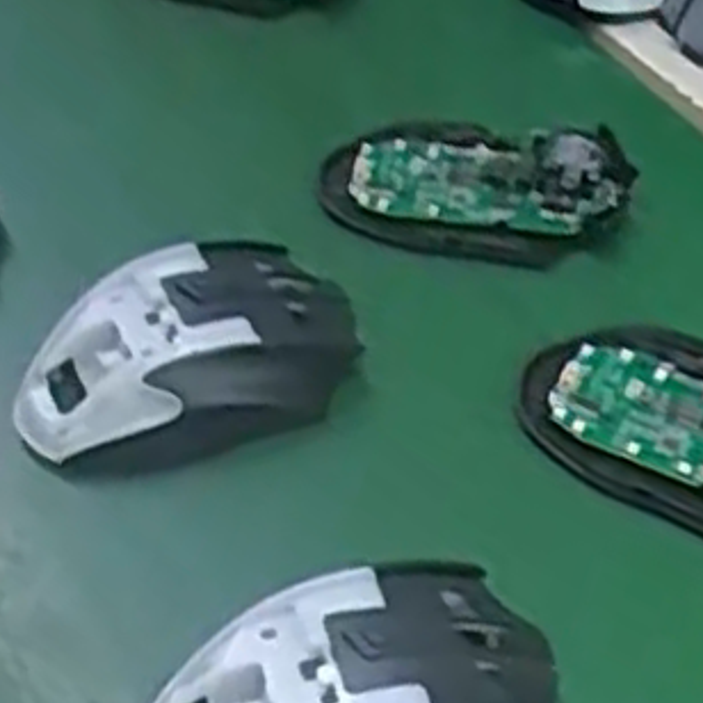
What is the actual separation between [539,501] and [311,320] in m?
0.10

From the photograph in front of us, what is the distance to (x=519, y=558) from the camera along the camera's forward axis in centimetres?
46.3

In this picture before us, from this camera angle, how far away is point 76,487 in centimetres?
50.5

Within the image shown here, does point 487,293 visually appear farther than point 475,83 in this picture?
No

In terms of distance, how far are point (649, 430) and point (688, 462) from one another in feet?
0.06

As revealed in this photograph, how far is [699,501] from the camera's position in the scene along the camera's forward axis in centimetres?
47.9

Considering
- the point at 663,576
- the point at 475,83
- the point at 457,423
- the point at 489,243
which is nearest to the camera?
the point at 663,576

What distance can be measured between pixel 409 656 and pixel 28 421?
169mm

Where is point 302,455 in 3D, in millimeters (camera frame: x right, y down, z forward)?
(-16, 34, 505)

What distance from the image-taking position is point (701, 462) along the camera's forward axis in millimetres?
486

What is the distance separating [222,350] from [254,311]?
21 mm

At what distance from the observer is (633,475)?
48.8 centimetres

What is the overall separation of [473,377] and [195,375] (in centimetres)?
9.4

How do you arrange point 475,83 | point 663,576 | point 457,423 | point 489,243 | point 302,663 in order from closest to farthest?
1. point 302,663
2. point 663,576
3. point 457,423
4. point 489,243
5. point 475,83

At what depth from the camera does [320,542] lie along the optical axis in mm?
486

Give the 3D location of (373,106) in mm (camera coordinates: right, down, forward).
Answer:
(9, -102, 643)

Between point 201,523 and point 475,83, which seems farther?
point 475,83

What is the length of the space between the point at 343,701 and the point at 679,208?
26.3cm

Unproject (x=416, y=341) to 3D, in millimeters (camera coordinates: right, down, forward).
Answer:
(22, -3, 532)

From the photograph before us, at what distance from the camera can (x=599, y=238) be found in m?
0.57

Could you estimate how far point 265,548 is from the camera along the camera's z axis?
1.592 feet

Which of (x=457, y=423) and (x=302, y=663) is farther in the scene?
(x=457, y=423)

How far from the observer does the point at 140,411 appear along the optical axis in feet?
1.62
